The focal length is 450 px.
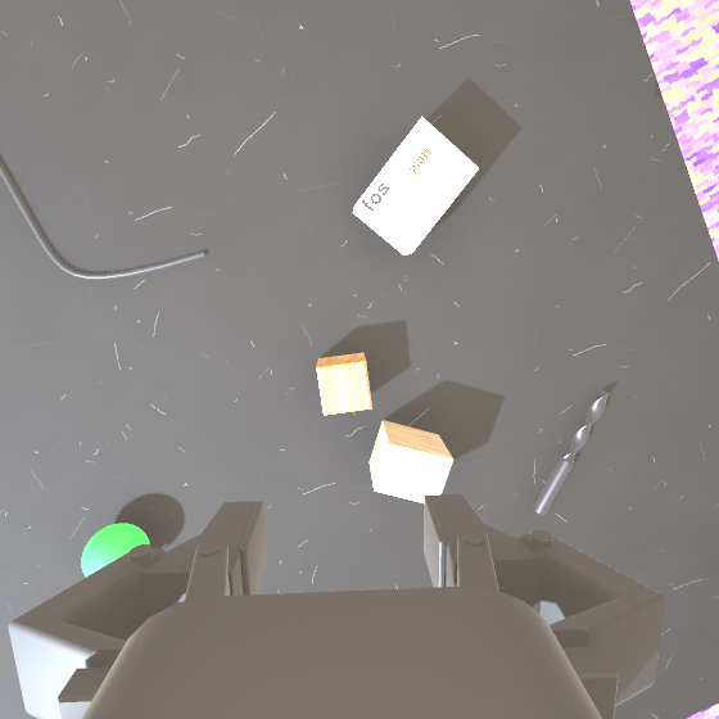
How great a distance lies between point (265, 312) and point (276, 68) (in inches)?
5.99

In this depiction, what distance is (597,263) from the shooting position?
0.313 m

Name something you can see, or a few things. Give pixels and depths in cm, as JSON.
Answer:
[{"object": "ball", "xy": [111, 546], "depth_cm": 30.0}, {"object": "cube", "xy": [343, 384], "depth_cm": 28.8}, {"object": "box", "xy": [415, 188], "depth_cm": 26.3}, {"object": "block", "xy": [408, 462], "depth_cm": 28.7}]

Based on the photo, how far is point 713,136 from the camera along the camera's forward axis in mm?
890

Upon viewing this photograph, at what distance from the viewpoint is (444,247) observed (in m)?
0.306

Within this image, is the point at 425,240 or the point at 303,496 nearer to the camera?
the point at 425,240

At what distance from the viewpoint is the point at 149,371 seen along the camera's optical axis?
0.313m

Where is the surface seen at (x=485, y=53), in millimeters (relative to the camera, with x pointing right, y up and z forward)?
(80, 193, 283)

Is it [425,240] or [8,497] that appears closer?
[425,240]

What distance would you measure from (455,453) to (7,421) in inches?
12.65

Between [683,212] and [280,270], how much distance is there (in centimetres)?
27.9

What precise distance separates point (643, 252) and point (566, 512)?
0.661 feet

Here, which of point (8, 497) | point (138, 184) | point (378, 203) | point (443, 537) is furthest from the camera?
point (8, 497)

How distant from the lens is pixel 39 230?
0.290 m

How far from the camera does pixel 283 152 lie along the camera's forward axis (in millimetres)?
289

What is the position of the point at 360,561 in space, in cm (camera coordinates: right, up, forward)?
(0.1, -15.8, 35.1)

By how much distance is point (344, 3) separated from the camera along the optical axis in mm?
274

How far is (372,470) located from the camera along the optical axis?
1.023 ft
